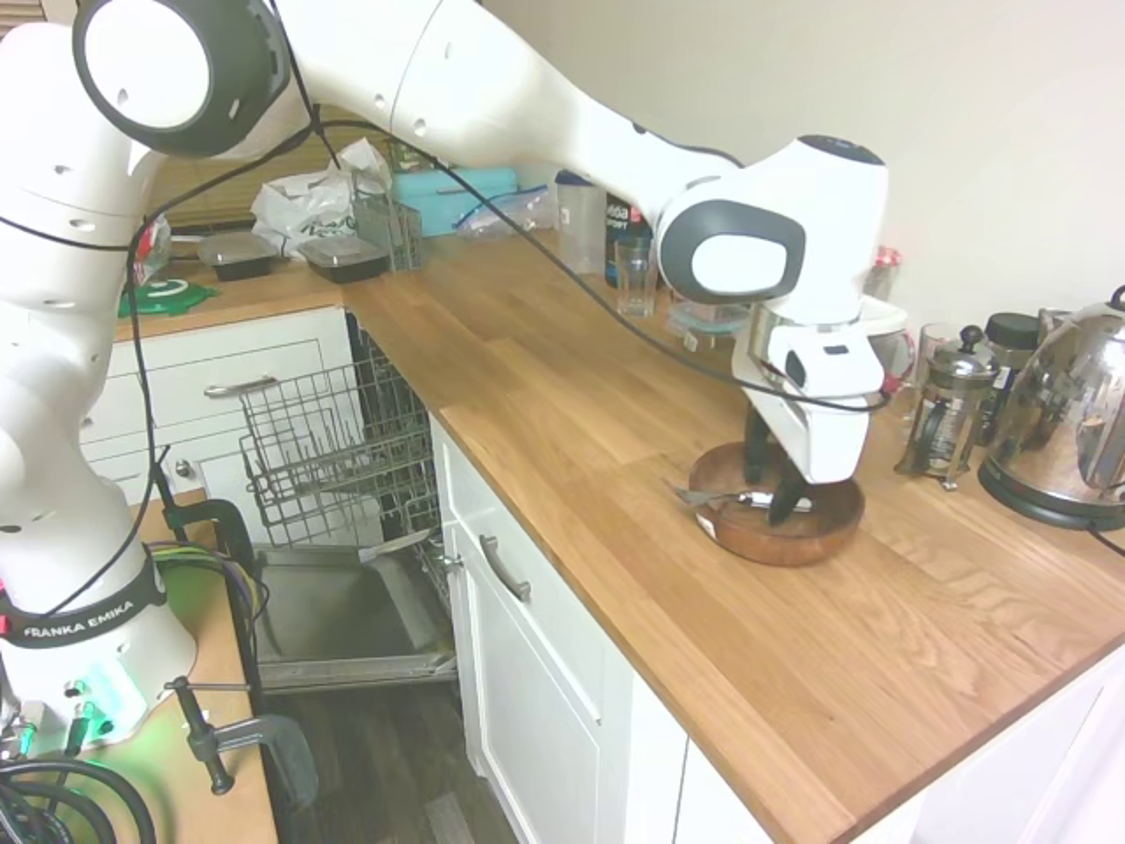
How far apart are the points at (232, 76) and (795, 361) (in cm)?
43.8
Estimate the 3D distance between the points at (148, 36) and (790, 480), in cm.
57.2
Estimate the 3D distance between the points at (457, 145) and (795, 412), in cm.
34.8
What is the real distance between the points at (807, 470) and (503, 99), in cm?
37.1
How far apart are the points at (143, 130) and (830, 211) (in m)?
0.460
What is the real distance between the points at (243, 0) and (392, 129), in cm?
11.3
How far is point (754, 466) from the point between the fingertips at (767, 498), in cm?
3.6
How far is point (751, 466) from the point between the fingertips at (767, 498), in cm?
3.7
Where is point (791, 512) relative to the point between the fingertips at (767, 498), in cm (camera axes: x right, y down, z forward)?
1.1, 0.9, -4.2
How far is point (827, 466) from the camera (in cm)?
55.4
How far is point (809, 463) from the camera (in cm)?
56.3
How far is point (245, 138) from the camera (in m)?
0.467
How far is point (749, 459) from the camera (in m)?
0.711
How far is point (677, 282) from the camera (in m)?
0.534
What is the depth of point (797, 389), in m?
0.558
